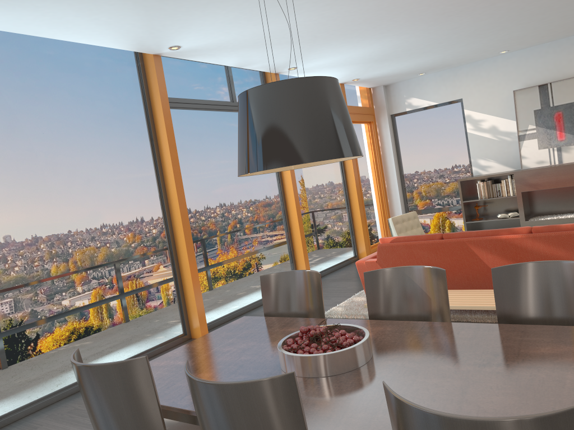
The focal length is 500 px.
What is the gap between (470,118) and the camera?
8.94m

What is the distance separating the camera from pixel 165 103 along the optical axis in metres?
5.41

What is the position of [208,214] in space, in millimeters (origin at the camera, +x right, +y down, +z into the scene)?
(-958, 43, 6045)

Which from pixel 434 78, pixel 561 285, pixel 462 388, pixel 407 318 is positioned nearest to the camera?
pixel 462 388

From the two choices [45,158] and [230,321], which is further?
[230,321]

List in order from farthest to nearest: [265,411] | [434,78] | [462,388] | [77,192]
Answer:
1. [434,78]
2. [77,192]
3. [462,388]
4. [265,411]

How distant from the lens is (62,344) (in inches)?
174

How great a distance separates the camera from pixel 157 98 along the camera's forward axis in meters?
5.39

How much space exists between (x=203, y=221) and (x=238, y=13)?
2.47 meters

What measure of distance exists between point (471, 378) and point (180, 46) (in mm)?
4484

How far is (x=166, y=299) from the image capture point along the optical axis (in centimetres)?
540

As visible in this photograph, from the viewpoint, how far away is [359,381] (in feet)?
6.51

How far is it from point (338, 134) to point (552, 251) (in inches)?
116

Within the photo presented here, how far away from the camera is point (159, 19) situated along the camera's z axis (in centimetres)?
438

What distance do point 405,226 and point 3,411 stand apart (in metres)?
5.35

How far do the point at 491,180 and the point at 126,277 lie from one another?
6.34 m

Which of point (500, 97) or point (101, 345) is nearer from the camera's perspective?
point (101, 345)

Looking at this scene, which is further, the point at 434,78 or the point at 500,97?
the point at 434,78

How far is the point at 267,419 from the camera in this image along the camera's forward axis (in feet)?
4.94

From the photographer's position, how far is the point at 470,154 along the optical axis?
9014 millimetres

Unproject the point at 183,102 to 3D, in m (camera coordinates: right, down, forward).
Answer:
(-1.22, -1.27, 5.86)

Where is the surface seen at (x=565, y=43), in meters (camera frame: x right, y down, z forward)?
(4.46, -2.68, 7.96)

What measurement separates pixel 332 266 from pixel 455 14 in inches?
168
